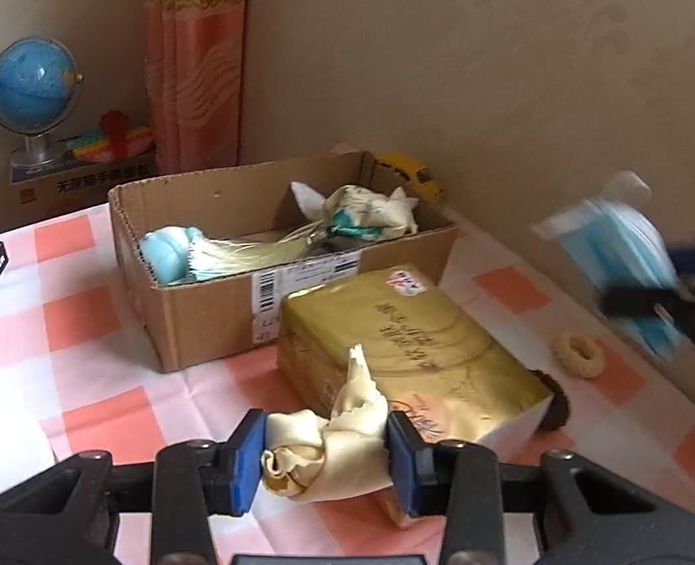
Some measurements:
How far away does point x=183, y=122 sit from the point where this was shot?
Options: 51.7 inches | 33.4 inches
33.4 inches
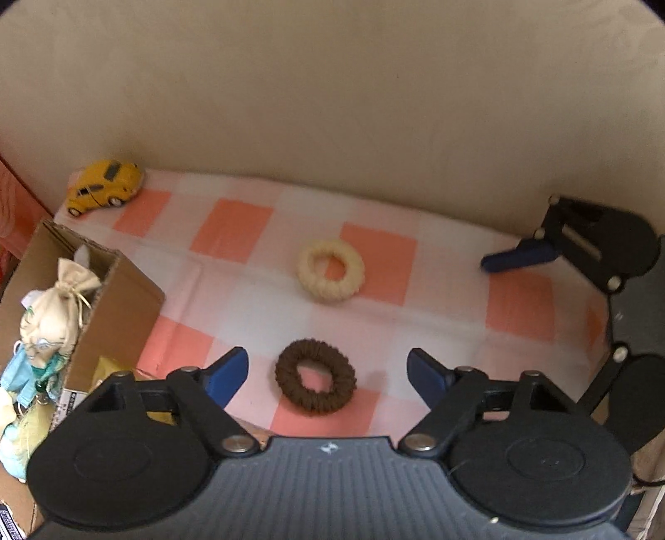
How far away does point x=333, y=349 sit from the point where this was shot?
Options: 10.9 inches | 7.2 inches | 16.5 inches
7.2 inches
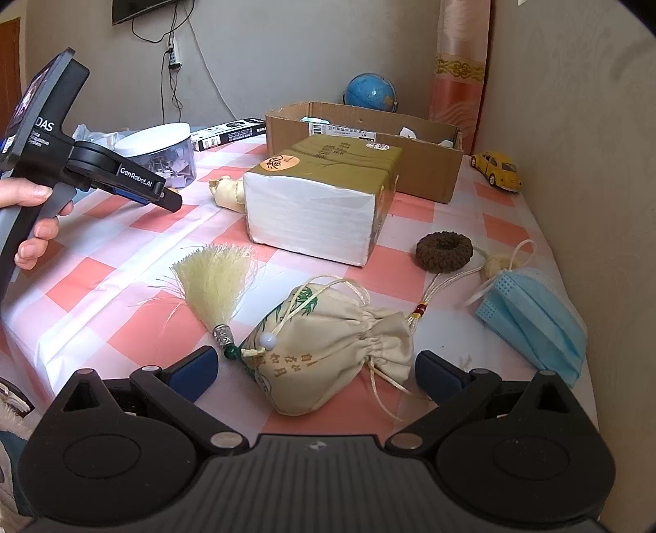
How far away does point x=367, y=479 sit from the point where this was shot?
Options: 1.0 inches | 3.1 inches | 1.8 inches
1.8 inches
